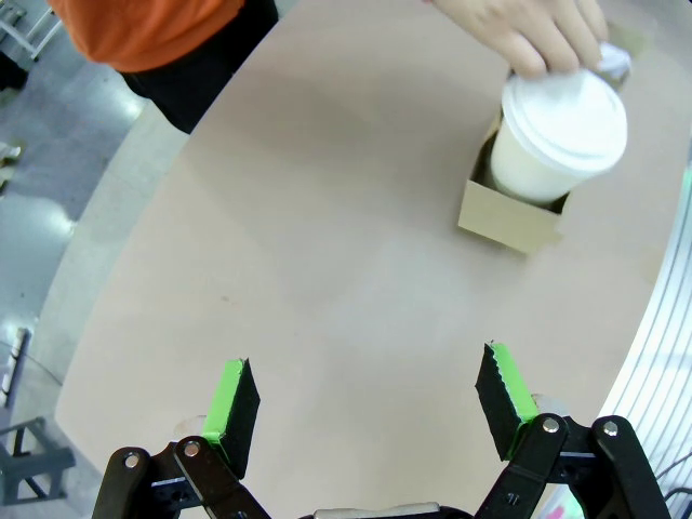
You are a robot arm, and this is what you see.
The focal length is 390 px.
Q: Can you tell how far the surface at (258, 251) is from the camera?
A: Depth: 439 mm.
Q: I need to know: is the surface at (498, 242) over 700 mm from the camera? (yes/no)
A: No.
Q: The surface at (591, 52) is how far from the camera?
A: 179 mm from the camera.
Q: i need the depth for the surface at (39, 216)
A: I'd estimate 1704 mm.
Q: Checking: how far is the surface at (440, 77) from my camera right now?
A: Depth: 444 mm.
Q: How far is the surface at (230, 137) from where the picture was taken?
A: The camera is 473 mm from the surface at (230, 137).
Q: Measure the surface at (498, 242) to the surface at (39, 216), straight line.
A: 2298 mm
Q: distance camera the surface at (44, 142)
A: 1813 mm from the camera.
